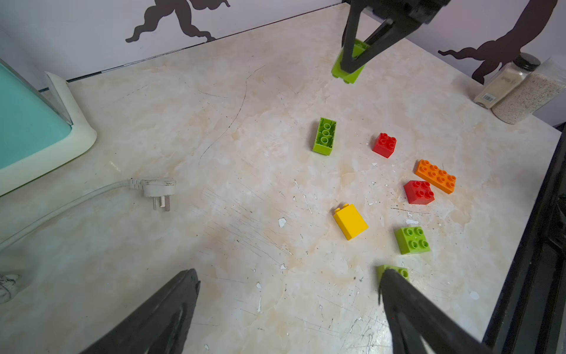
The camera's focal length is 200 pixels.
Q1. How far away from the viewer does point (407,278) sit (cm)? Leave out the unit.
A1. 24.5

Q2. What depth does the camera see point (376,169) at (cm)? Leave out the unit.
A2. 35.4

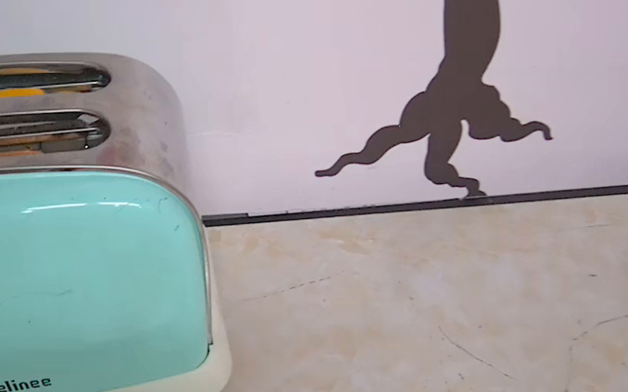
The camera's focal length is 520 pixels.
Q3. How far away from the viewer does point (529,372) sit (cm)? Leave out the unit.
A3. 43.6

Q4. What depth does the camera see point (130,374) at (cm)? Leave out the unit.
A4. 32.4

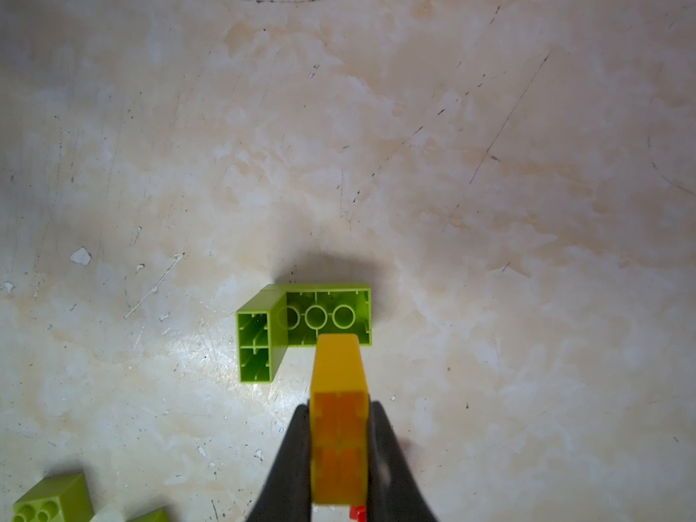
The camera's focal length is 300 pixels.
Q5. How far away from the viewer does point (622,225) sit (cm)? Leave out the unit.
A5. 19.1

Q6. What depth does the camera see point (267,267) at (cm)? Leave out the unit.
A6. 19.2

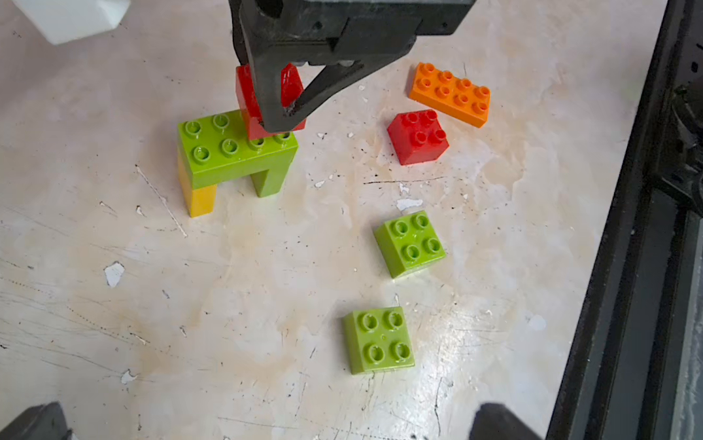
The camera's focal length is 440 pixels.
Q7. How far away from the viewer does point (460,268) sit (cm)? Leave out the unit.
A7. 32.5

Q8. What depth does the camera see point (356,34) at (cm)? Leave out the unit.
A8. 13.7

